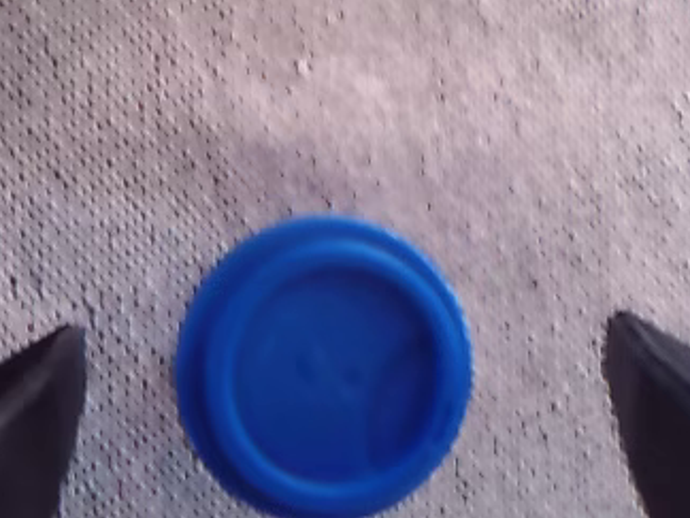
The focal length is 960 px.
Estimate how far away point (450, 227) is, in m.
0.163
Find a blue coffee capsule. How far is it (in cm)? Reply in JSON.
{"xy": [324, 369], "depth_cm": 11.5}
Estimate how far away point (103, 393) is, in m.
0.151
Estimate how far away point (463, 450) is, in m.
0.162
